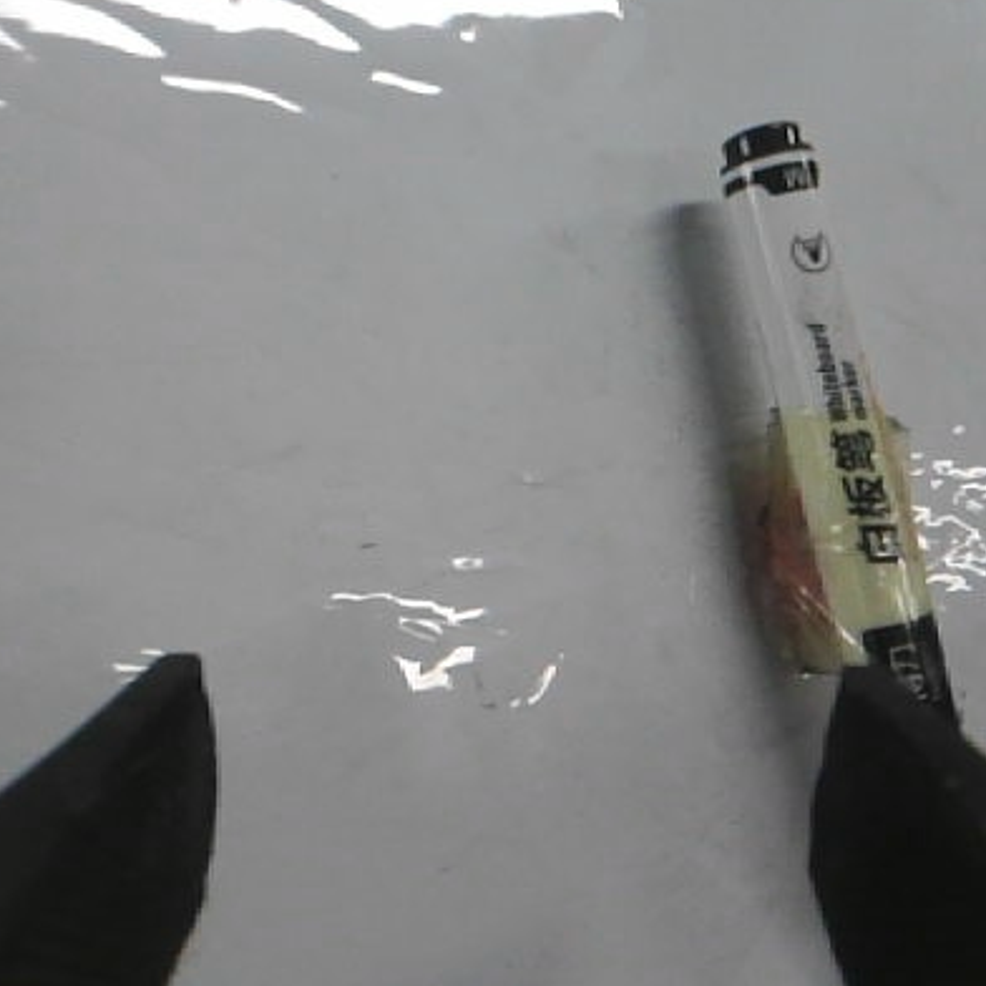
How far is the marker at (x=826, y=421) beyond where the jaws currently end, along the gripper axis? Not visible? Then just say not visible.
about 85 mm
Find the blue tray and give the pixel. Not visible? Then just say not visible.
not visible
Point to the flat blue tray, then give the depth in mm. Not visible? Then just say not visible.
not visible
